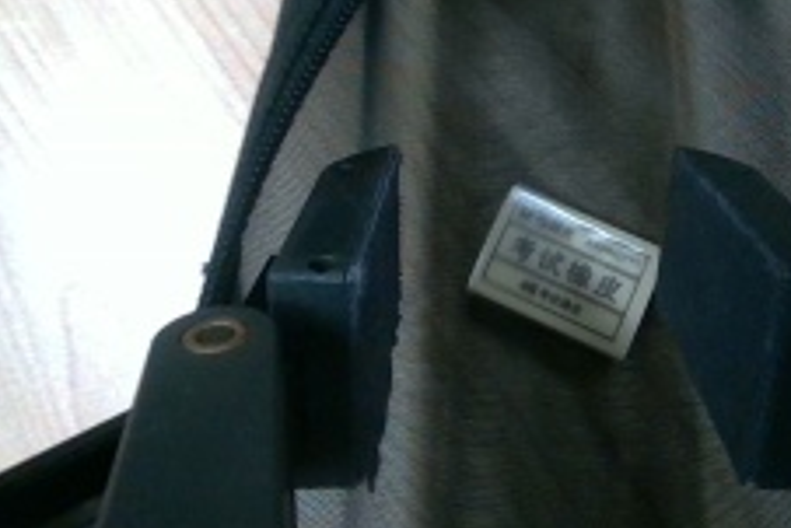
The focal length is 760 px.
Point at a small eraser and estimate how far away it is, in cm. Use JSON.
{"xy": [565, 270], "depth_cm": 15.1}
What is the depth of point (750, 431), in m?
0.075
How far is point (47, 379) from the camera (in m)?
0.159
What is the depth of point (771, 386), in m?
0.072
